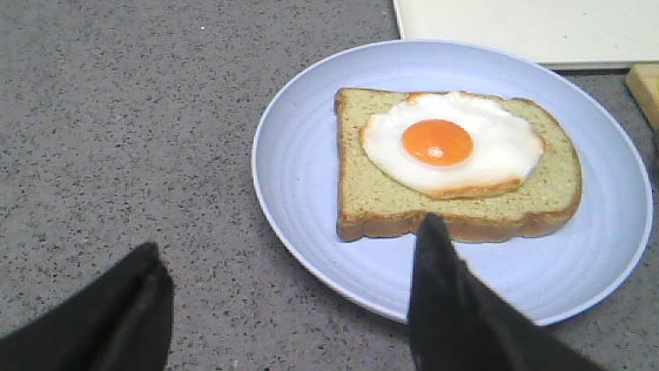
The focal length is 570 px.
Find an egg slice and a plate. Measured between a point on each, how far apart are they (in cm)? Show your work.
Egg slice: at (455, 143), depth ≈ 34.2 cm
Plate: at (556, 275), depth ≈ 31.5 cm
Gap in the image plane ≈ 8.6 cm
Depth gap = 34.2 − 31.5 = 2.7 cm
Total distance = √(gap in the image plane² + depth gap²) = √(8.6² + 2.7²) = 9.0 cm
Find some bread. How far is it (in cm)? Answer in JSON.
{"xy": [378, 207], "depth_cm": 32.6}
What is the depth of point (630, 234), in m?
0.314
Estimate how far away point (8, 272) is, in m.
0.324
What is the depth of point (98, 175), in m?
0.374
